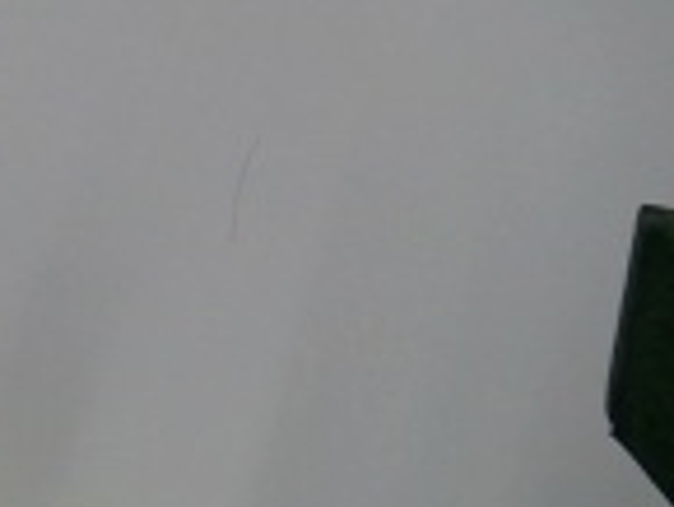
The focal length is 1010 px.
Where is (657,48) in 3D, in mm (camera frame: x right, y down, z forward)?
(82, -54, 289)

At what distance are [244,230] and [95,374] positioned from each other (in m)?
0.05

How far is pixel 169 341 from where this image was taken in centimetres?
25.4

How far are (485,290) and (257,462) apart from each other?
0.07 metres

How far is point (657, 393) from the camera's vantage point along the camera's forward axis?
0.10 m

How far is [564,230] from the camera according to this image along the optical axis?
0.27 metres

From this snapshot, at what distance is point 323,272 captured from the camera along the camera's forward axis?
262mm

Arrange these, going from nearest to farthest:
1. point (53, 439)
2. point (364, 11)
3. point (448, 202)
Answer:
point (53, 439) < point (448, 202) < point (364, 11)

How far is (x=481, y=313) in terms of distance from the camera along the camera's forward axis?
26.0 centimetres

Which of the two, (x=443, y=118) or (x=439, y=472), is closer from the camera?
(x=439, y=472)

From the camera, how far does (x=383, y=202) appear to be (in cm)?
27.0

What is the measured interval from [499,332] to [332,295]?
0.04 m

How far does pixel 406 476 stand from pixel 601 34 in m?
0.13

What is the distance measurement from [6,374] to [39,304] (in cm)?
2.0

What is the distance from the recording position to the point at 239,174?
271 mm

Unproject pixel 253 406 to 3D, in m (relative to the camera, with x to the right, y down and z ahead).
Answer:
(-0.021, 0.037, 0.249)

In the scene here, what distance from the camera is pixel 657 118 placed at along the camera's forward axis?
0.28m

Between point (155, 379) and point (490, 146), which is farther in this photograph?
point (490, 146)

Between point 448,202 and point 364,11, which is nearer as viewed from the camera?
point 448,202

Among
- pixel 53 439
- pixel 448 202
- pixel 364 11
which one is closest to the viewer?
pixel 53 439

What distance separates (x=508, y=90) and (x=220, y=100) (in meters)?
0.08

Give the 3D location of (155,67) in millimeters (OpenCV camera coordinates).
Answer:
(-51, -53, 281)

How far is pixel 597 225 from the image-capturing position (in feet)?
0.89
